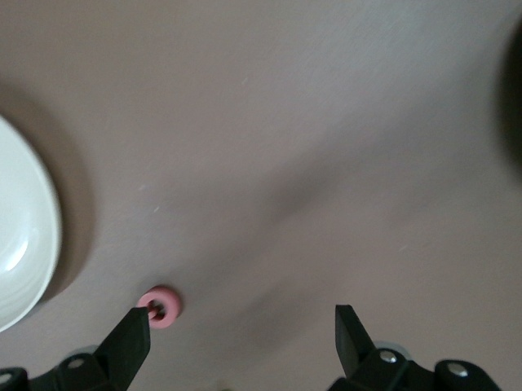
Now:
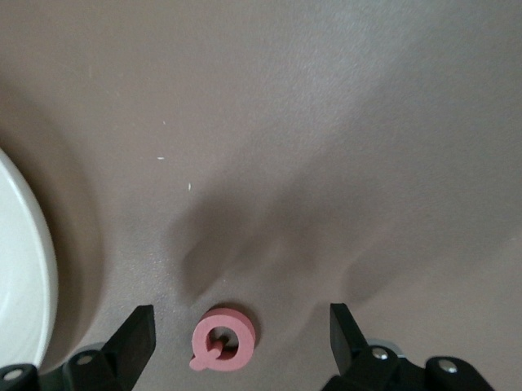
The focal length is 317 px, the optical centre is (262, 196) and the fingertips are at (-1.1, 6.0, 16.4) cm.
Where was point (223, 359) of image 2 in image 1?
[156, 320]
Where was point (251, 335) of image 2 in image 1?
[176, 308]
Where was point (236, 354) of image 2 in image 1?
[164, 318]
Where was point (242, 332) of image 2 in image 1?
[171, 305]
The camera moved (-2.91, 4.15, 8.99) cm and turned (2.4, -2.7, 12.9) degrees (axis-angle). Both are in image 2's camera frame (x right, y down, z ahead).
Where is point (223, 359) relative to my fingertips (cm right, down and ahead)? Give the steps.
Same point in image 1: (156, 320)
Lens distortion: small, but the point shifts too little to triangulate reliably
Depth: about 16.7 cm
Right of the camera = (x - centre x) * depth / focal length = (223 - 262) * 16.7 / 317 = -2.1 cm
Down from the camera = (y - centre y) * depth / focal length = (359 - 196) * 16.7 / 317 = 8.6 cm
Offset = (right, down, depth) - fingertips = (-2.1, 8.6, 16.7) - (-1.1, 6.0, 16.4) = (-1.0, 2.6, 0.3) cm
Between the fingers? no
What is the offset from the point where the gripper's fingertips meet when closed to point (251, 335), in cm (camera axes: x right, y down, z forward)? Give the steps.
Same point in image 1: (176, 308)
Lens distortion: small
Without the rotation = (176, 308) rotated by (-2.4, 2.7, -12.9) degrees = (219, 337)
Disparity in x = 219 - 251 = -32 px
Pixels from centre = 219 - 262 = -43 px
Depth = (focal length * move right - pixels from centre * move ahead) / disparity = (317 * (-2.91) - (-43) * 8.99) / (-32) = (-922.47 - (-386.57)) / (-32) = -535.9 / (-32) = 16.7 cm
Right of the camera = (x - centre x) * depth / focal length = (251 - 262) * 16.7 / 317 = -0.6 cm
Down from the camera = (y - centre y) * depth / focal length = (335 - 196) * 16.7 / 317 = 7.3 cm
Offset = (right, down, depth) - fingertips = (-0.6, 7.3, 16.7) - (-1.1, 6.0, 16.4) = (0.5, 1.3, 0.3) cm
Between the fingers? maybe
